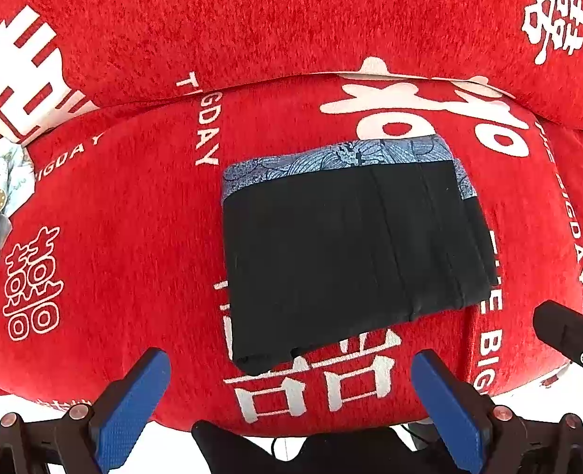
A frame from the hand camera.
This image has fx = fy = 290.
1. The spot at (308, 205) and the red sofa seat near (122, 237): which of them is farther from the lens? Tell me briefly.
I think the red sofa seat near (122, 237).
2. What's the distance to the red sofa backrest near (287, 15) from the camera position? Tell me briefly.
272 mm, roughly.
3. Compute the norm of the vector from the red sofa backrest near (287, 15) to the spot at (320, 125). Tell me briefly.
They're about 158 mm apart.
